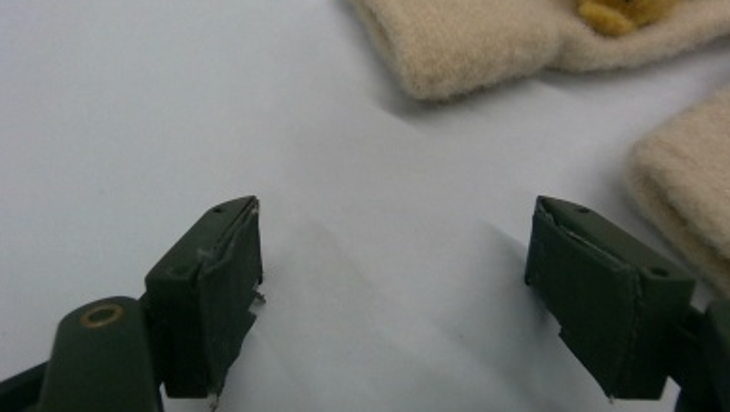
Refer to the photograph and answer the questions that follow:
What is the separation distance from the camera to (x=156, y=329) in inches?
2.52

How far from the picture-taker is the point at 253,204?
3.55 inches

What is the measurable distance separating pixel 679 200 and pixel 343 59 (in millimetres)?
112

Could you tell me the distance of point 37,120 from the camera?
136 millimetres

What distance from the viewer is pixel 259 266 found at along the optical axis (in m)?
0.108

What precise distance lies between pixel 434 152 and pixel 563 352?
6.6 cm

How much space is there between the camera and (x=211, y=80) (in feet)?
0.476

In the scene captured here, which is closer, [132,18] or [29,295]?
[29,295]

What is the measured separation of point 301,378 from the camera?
9.9cm

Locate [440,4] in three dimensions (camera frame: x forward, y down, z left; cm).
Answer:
(13.2, -6.5, -2.4)

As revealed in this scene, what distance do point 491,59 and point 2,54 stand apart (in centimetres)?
17.6

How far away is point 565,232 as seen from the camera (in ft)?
0.261

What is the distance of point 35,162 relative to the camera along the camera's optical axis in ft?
0.419

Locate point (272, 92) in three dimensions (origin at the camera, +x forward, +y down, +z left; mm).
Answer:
(143, -40, 32)

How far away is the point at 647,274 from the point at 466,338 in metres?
0.051

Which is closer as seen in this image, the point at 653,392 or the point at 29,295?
the point at 653,392

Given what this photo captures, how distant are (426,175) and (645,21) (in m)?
0.089

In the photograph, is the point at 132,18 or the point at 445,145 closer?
the point at 445,145

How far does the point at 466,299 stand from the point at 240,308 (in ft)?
0.194

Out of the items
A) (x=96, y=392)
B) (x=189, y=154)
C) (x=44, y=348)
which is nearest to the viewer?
(x=96, y=392)

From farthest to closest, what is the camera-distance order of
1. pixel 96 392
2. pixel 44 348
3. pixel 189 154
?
pixel 189 154, pixel 44 348, pixel 96 392

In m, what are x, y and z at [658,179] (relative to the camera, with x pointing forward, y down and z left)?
(0.109, -0.007, -0.077)

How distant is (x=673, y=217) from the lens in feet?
0.361
